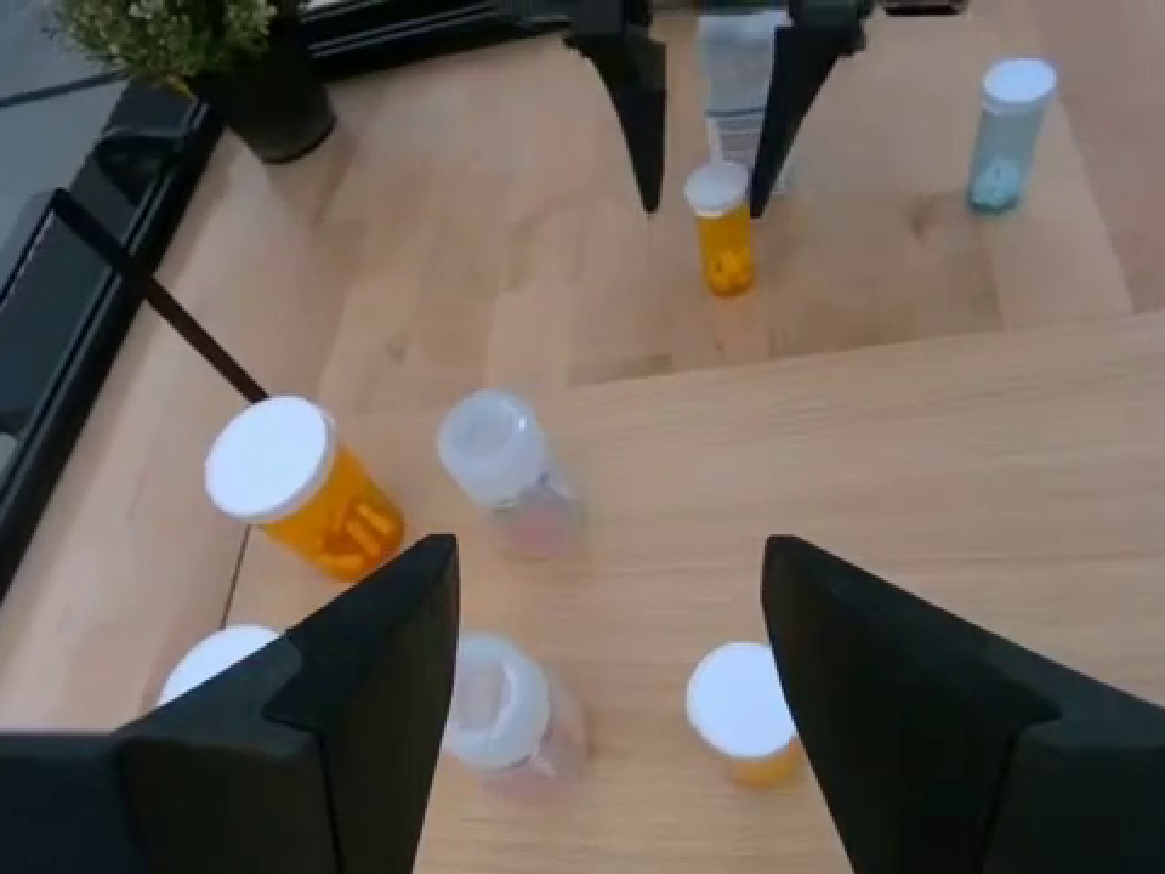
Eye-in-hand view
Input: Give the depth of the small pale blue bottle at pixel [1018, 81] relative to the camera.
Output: 310 mm
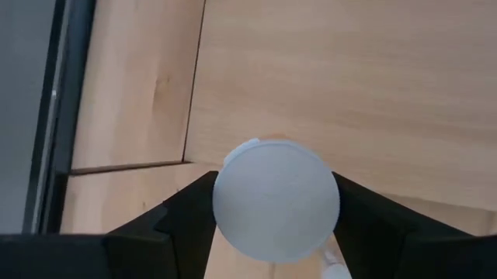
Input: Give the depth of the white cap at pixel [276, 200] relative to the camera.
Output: 84 mm
